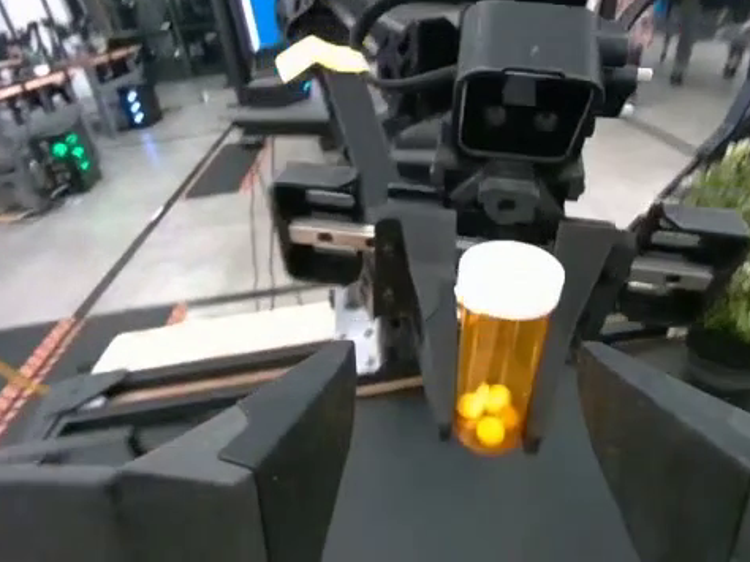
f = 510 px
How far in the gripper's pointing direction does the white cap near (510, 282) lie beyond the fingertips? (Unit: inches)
0.7 inches
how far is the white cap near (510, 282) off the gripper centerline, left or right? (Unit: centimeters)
Right by 1.2 centimeters
